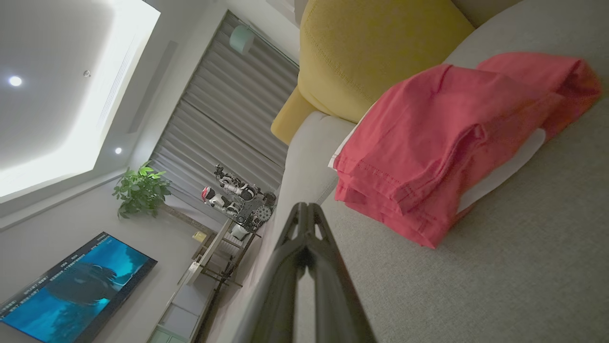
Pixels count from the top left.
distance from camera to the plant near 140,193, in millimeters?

3171 mm from the camera.

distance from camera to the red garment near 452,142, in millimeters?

178 mm from the camera.

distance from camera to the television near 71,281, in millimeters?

2107 mm from the camera.

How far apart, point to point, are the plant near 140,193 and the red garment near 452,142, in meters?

About 3.815 m apart.

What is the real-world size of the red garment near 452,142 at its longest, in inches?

About 8.7 in.

